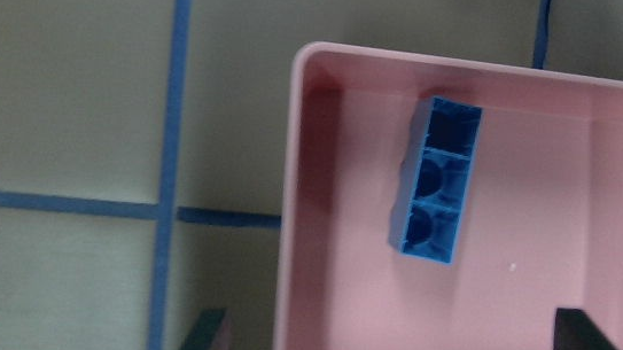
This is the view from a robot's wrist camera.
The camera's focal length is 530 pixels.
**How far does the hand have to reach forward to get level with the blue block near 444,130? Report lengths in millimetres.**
roughly 178 millimetres

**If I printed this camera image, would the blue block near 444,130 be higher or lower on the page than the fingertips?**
higher

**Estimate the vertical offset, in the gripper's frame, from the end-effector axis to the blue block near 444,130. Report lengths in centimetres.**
up: 4 centimetres

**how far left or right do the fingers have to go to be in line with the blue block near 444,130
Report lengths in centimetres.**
right: 4 centimetres

